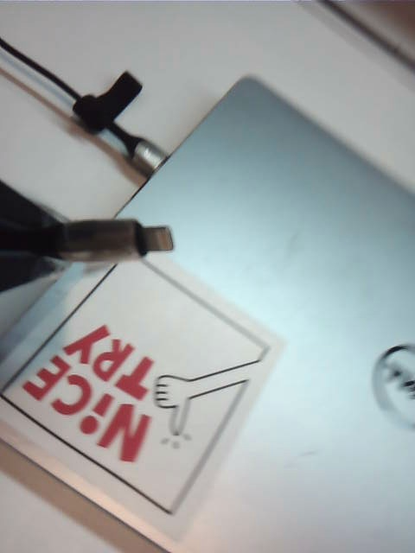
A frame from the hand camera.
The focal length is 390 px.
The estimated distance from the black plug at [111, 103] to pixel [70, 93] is 2.1 cm.
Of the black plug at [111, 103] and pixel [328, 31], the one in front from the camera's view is the black plug at [111, 103].
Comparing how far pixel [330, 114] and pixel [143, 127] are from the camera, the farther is pixel [330, 114].
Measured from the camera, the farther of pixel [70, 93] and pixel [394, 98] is pixel [394, 98].
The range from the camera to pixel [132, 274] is 17.3 cm.
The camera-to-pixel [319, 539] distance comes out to 15.8 cm.
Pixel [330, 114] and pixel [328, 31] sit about 8.6 cm from each other.
